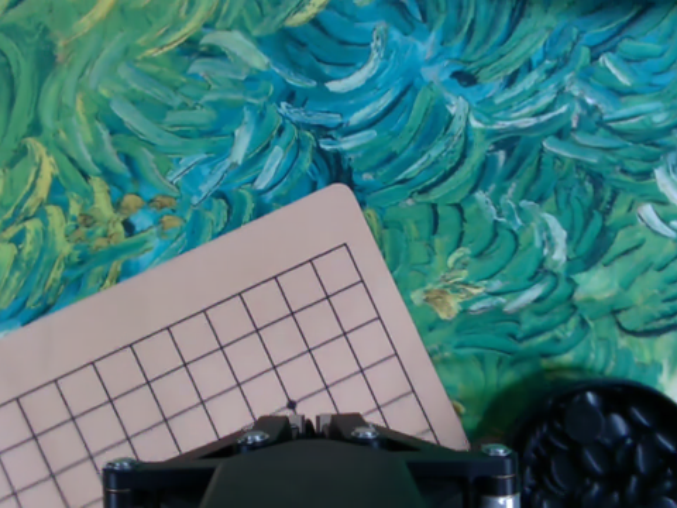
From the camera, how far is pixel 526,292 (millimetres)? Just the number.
381

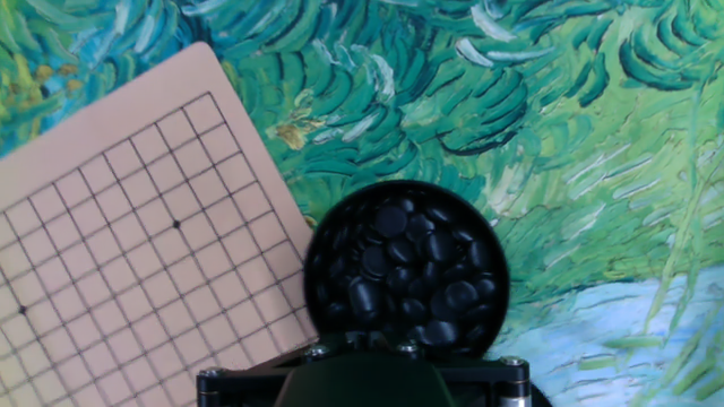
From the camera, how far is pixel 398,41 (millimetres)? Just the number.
356

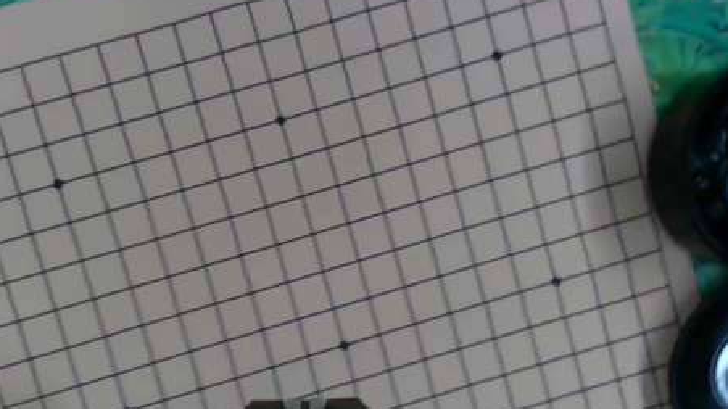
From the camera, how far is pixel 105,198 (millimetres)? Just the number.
423

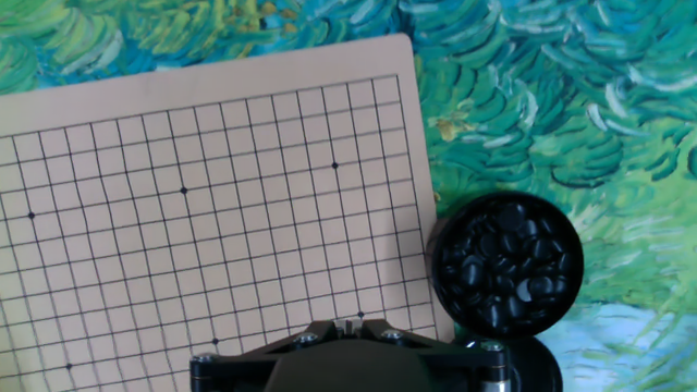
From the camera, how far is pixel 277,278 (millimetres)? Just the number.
456

